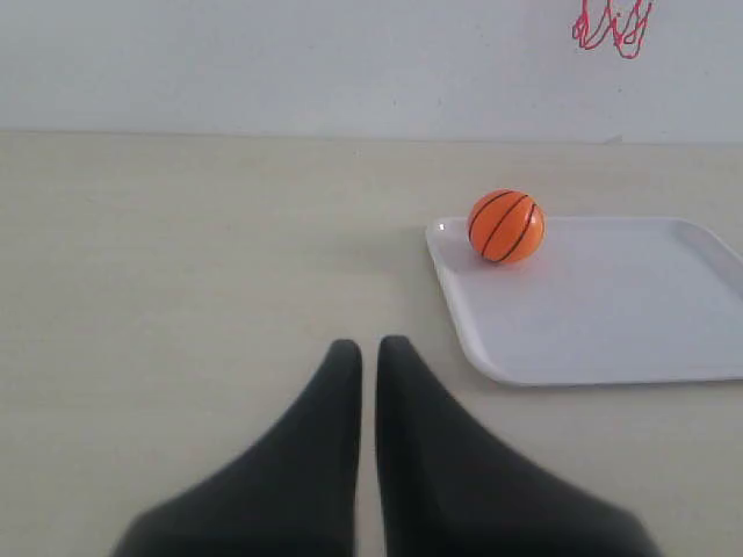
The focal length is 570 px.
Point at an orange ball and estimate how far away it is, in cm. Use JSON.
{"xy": [506, 226], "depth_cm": 43.3}
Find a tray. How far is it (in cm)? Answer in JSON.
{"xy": [603, 312], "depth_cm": 42.2}
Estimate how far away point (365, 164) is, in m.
0.621
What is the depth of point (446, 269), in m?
0.456
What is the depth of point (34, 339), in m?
0.376
